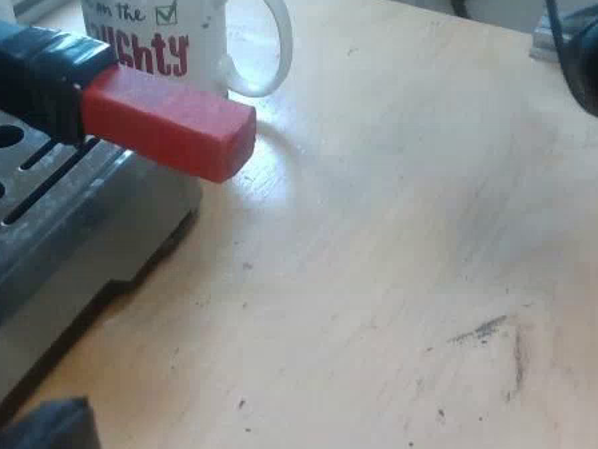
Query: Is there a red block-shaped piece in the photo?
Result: Yes, there is.
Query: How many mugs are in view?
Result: There is one mug in view.
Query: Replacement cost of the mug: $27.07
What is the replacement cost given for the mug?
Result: $27.07
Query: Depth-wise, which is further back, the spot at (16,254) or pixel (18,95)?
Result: spot at (16,254)
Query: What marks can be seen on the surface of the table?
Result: The pale tabletop has dark scuffs, scratches and small specks.
